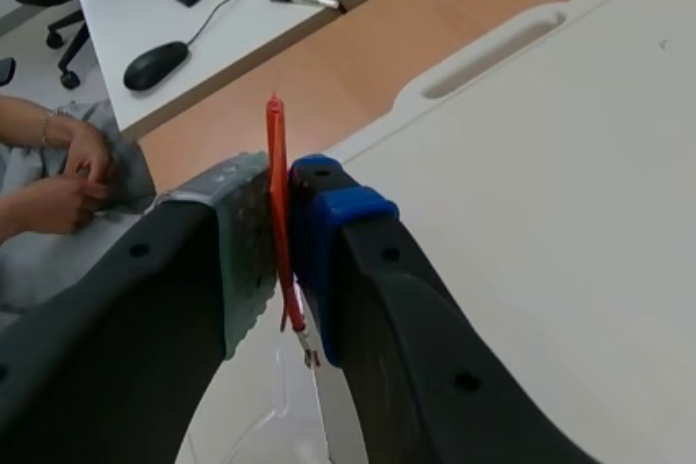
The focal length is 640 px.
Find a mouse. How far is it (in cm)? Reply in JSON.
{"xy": [158, 63], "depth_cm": 91.5}
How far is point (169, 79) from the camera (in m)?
0.91
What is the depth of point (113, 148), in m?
1.10
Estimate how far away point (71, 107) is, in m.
1.24
